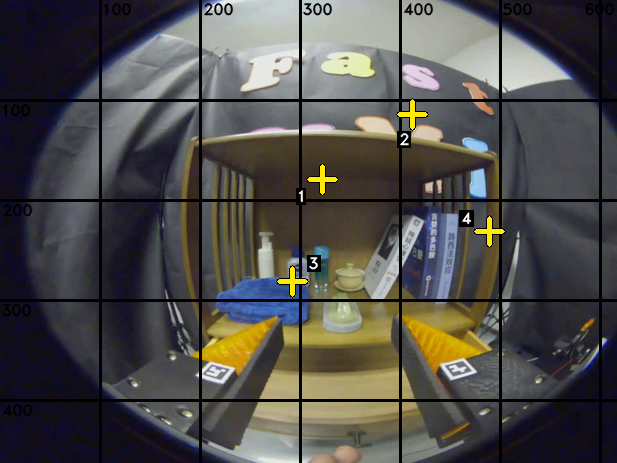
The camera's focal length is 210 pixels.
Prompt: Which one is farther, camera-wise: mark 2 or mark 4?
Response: mark 2

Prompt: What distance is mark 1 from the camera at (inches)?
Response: 24.7

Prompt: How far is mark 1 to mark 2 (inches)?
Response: 19.4

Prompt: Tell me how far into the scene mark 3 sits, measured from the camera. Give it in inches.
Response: 18.4

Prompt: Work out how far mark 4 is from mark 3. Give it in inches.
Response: 17.3

